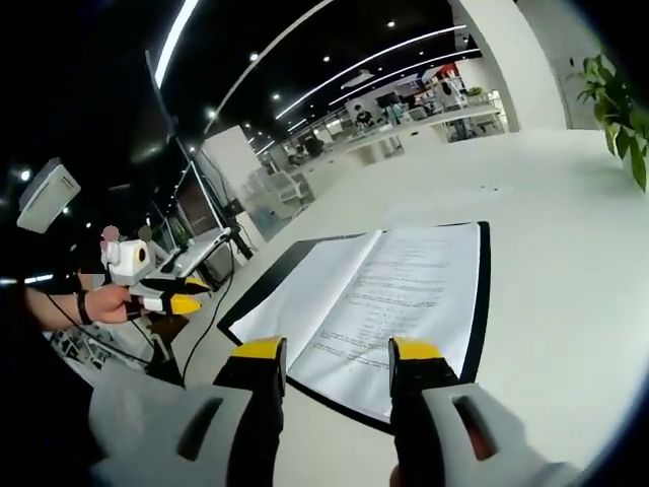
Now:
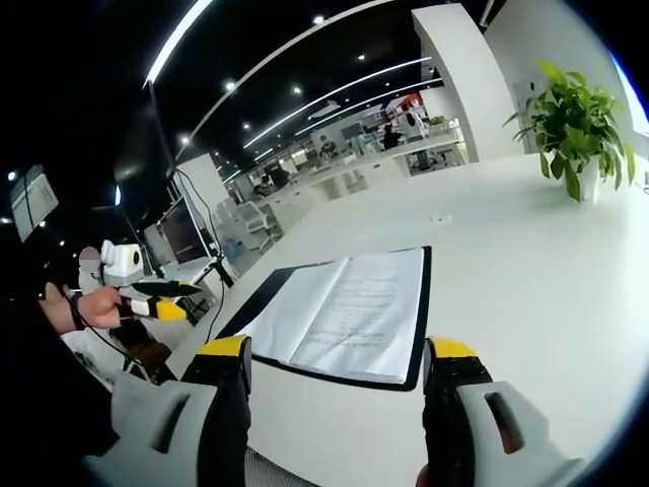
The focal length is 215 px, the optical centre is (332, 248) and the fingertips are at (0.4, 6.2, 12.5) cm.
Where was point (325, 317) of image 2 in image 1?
[342, 313]
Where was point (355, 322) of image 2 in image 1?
[382, 325]
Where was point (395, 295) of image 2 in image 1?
[443, 288]
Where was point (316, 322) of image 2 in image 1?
[330, 319]
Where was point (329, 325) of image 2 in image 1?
[346, 326]
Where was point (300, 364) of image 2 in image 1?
[300, 378]
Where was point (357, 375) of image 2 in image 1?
[373, 413]
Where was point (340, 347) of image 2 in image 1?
[355, 364]
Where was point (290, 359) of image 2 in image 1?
[289, 368]
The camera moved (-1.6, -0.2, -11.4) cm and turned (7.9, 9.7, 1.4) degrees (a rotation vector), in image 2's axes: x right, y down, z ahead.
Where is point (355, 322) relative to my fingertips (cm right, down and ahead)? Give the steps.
In image 1: (382, 325)
Lens distortion: small
Without the rotation = (382, 325) rotated by (-7.9, -9.7, -1.4) degrees = (349, 357)
Shift in y = 357 − 322 = 35 px
Pixels from centre = 357 − 248 = 109 px
Depth = (focal length × move down − pixels from centre × move ahead) ÷ shift = (215 × (-0.2) − 109 × (-11.4)) ÷ 35 = (-43 − (-1242.6)) ÷ 35 = 1199.6 ÷ 35 = 34.3 cm
Right of the camera ≈ 3.8 cm
Down from the camera ≈ 12.4 cm
From the fingertips = (right, down, depth) − fingertips = (3.8, 12.4, 34.3) − (0.4, 6.2, 12.5) = (3.4, 6.2, 21.8) cm
Between the fingers? no
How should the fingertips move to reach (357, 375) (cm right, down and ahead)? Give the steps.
In image 1: (373, 413)
Lens distortion: too large to triangulate
Depth ≈ 24.2 cm
Right of the camera ≈ 3.2 cm
Down from the camera ≈ 16.6 cm
From the fingertips = (right, down, depth) − fingertips = (3.2, 16.6, 24.2) − (0.4, 6.2, 12.5) = (2.8, 10.4, 11.7) cm
Between the fingers? no
